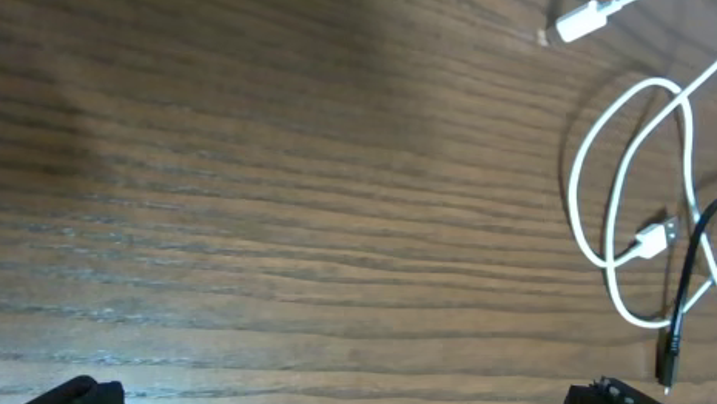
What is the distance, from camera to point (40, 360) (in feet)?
0.431

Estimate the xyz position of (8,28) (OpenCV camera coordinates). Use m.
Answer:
(-0.086, -0.043, 0.123)

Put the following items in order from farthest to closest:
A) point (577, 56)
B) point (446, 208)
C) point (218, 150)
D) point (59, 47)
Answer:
point (577, 56), point (446, 208), point (218, 150), point (59, 47)

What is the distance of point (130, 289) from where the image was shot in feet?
0.464

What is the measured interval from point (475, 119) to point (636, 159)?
0.107 metres

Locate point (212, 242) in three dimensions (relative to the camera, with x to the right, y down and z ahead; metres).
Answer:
(-0.045, 0.013, 0.152)

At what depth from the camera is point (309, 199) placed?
167 millimetres

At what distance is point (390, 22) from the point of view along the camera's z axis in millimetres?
176

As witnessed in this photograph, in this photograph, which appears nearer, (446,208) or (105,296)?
(105,296)

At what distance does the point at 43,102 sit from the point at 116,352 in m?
0.071

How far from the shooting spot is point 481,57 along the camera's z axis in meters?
0.198

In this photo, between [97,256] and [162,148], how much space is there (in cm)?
3.5

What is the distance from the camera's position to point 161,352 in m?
0.147

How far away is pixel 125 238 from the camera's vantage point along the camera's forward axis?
0.458 ft

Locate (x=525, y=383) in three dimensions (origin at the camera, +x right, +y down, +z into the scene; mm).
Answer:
(77, 84, 227)

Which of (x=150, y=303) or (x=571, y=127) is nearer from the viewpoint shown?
(x=150, y=303)

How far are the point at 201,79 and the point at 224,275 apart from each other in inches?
2.33

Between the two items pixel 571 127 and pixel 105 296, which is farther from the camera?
pixel 571 127

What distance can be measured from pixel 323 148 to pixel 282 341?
66 mm

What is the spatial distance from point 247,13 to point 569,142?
0.151 m

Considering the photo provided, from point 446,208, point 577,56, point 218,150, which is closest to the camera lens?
point 218,150

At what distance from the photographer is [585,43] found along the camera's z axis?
0.226m

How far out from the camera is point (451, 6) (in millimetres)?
188
